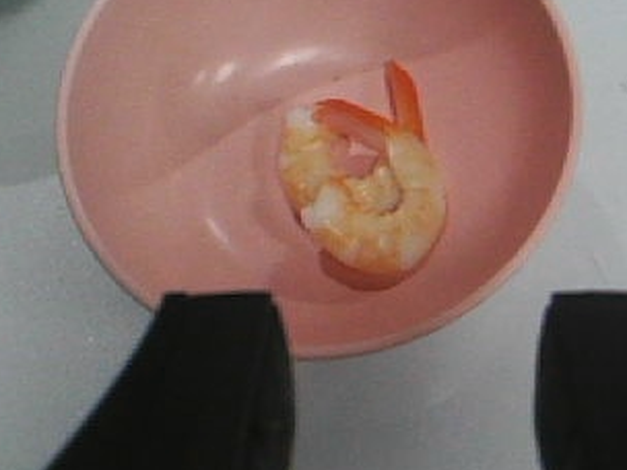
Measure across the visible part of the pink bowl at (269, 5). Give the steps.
Real size ≈ 13.4 cm
Edge pixels: (78, 34), (562, 193)
Apparent size = √((562 − 78)² + (193 − 34)²) = 509 px
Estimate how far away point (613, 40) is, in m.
0.336
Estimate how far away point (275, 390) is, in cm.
10.4
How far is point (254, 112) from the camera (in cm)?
31.6
